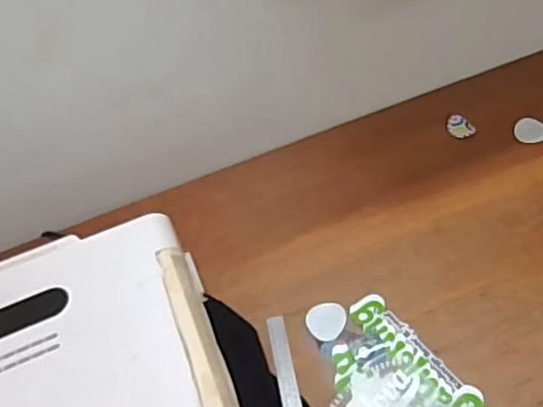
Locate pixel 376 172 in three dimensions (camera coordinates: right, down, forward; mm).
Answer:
(194, -57, 1046)

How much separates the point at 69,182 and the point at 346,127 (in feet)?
1.698

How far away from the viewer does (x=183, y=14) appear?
38.85 inches

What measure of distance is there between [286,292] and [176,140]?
1.199ft

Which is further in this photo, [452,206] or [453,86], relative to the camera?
[453,86]

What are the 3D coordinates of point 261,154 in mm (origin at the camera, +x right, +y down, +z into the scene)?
(-17, -98, 1161)

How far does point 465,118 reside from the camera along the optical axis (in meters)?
1.077

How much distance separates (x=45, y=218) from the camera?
1073 mm

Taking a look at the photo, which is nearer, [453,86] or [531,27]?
[453,86]

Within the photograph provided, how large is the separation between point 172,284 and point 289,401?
0.235 m

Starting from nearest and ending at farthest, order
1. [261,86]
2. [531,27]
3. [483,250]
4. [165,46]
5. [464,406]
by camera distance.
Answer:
[464,406], [483,250], [165,46], [261,86], [531,27]

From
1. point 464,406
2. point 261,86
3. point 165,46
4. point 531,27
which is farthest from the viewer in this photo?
point 531,27

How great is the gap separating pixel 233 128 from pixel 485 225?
500 mm

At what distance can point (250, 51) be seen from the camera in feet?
3.500

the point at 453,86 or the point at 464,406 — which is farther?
the point at 453,86

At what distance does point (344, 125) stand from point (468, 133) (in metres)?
0.245

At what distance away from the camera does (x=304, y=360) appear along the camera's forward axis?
84.8cm

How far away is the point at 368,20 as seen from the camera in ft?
3.574

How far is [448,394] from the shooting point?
2.543 ft

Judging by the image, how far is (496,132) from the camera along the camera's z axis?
41.56 inches

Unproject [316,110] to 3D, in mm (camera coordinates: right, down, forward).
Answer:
(93, -186, 1150)

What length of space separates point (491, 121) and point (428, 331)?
45.8cm

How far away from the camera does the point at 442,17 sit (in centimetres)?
109.9
